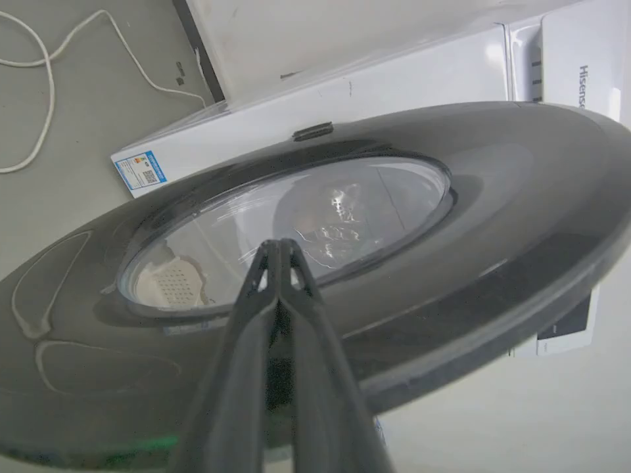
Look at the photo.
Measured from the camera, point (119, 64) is 28 inches away.
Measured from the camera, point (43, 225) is 20 inches away.
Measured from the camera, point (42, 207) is 21 inches away.
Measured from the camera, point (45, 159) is 21 inches away.
